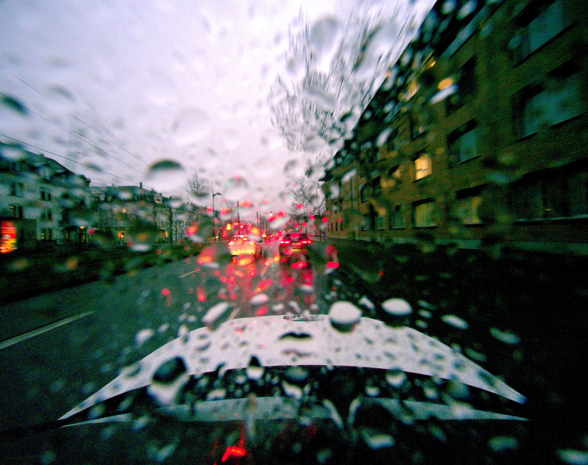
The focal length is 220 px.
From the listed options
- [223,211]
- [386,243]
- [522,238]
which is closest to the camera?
[522,238]

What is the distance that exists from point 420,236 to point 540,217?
21.3ft

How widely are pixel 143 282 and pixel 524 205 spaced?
15.9 metres

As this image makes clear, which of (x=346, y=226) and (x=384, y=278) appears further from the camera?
(x=346, y=226)

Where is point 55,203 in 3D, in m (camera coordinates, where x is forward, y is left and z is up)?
(38.80, 42.78, 4.75)

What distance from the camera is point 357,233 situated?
30.1 metres

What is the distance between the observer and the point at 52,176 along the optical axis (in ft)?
127

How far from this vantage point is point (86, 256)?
1726 cm

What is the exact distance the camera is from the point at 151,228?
67043 mm

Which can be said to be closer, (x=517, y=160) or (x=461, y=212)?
(x=517, y=160)

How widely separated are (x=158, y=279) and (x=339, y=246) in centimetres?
1457

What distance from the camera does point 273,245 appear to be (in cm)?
1133

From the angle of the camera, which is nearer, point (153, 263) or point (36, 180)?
point (153, 263)

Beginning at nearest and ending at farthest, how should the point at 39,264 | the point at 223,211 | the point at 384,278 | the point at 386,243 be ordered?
the point at 384,278
the point at 39,264
the point at 386,243
the point at 223,211

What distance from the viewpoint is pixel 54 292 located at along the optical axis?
6.17 m

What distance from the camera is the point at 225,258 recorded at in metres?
12.8

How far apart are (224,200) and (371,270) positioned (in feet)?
103

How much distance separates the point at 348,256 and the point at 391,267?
388 cm

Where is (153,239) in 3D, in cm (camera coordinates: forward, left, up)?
(6806, 4464, -249)

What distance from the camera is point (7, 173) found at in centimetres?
3205

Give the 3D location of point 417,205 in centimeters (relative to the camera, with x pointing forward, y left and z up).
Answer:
(1713, -930, 196)

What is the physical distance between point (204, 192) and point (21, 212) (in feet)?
117

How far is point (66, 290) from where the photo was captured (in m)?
6.52
